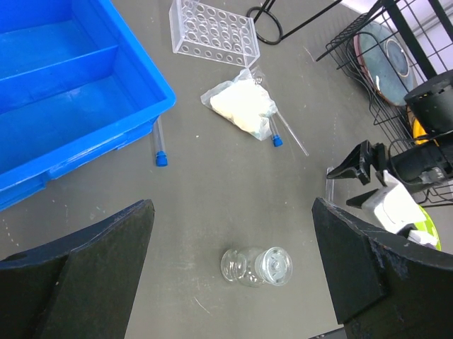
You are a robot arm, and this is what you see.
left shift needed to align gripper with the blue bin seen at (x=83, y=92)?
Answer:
yes
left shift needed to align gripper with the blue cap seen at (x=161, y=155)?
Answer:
yes
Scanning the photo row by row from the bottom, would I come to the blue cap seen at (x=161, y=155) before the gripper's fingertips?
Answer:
No.
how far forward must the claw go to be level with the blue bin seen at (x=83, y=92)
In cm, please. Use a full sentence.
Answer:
To be level with the blue bin seen at (x=83, y=92), the gripper must still advance 19.3 centimetres.
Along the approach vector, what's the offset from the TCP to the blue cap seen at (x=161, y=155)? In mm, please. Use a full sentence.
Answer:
The along-axis distance from the fingertips to the blue cap seen at (x=161, y=155) works out to 150 millimetres.
